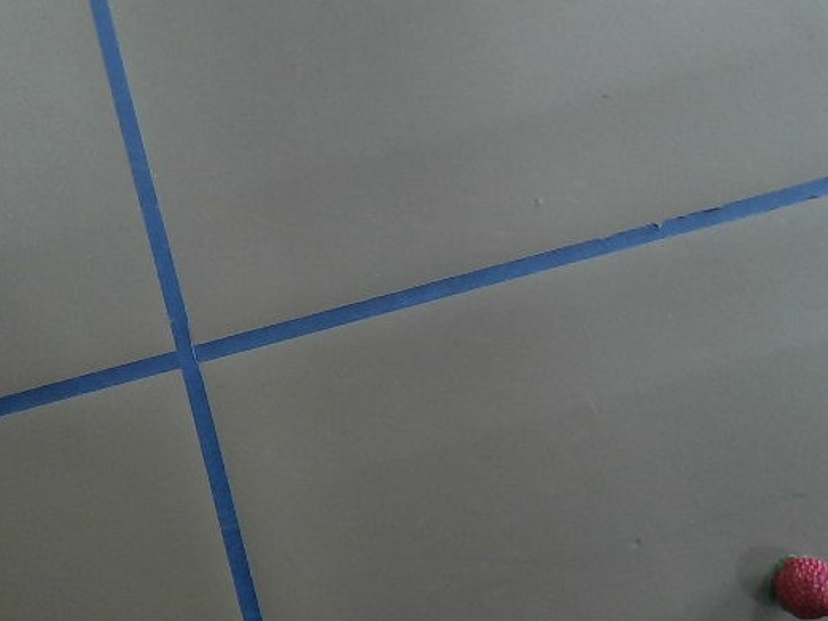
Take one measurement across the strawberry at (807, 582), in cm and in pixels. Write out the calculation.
Physical size ≈ 2.9 cm
Endpoints: (807, 558), (807, 618)
Apparent size = 618 − 558 = 60 px
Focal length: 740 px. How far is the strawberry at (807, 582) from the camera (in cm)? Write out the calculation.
Distance = focal length × physical size / apparent size = 740 × 2.9 / 60 = 35.8 cm
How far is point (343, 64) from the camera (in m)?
0.411
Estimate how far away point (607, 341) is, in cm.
40.2
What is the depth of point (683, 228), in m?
0.407
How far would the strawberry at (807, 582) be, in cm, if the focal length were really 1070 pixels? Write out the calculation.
Distance = focal length × physical size / apparent size = 1070 × 2.9 / 60 = 51.7 cm
